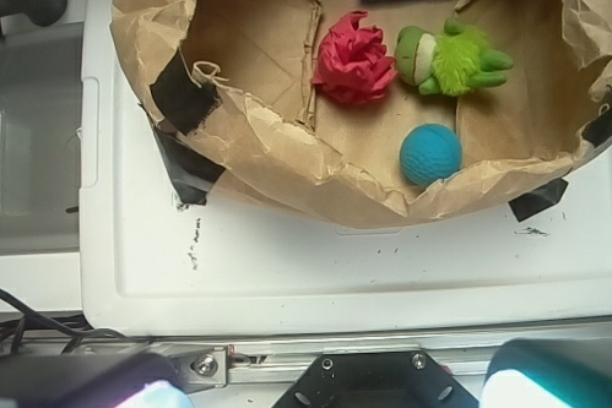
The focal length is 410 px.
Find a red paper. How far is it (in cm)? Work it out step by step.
Position in the image: (355, 56)
Opposite edges: (327, 33), (379, 98)
Span in pixels = sqrt((379 - 327)**2 + (98 - 33)**2) = 83 px
Physical span ~ 5.2 cm
Depth = focal length * physical span / span in pixels = 410 * 5.2 / 83 = 25.7 cm
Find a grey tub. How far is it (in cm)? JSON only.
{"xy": [9, 169], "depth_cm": 36.7}
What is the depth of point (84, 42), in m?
0.30
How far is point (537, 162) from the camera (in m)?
0.16
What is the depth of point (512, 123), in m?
0.28
